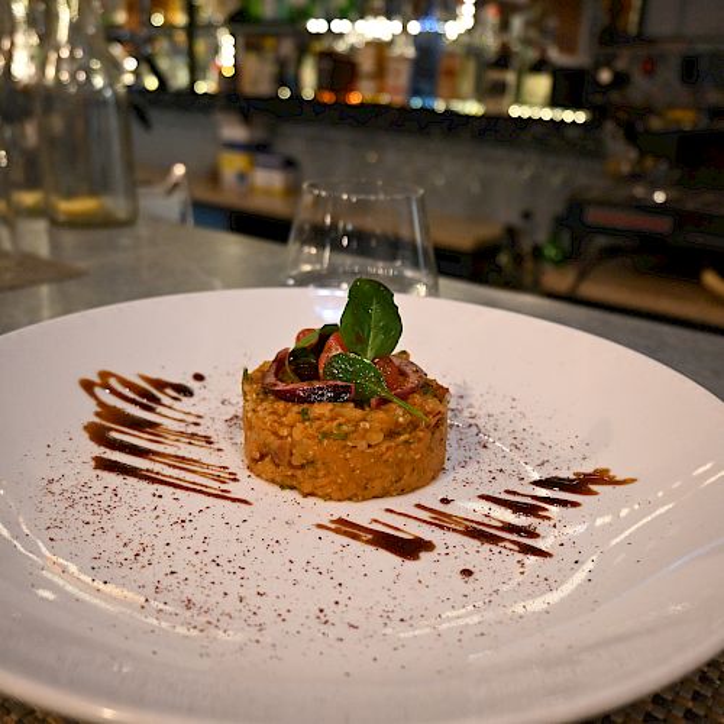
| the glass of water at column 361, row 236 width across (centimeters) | 7.1 |
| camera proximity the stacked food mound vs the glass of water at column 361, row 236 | stacked food mound |
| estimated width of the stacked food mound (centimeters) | 8.1 |
